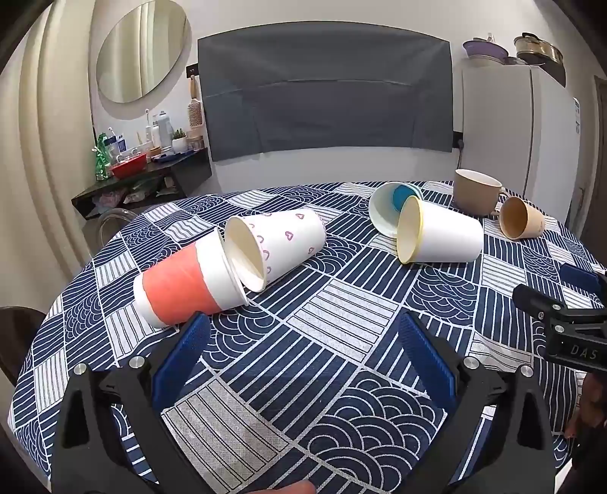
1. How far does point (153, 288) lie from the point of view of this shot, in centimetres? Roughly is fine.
approximately 16 cm
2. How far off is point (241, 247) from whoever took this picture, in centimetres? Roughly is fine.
approximately 24 cm
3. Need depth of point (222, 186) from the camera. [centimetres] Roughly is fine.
approximately 104 cm
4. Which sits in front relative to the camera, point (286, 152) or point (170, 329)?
point (170, 329)
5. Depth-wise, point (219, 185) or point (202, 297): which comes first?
point (202, 297)
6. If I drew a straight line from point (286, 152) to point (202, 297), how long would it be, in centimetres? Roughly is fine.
approximately 92 cm
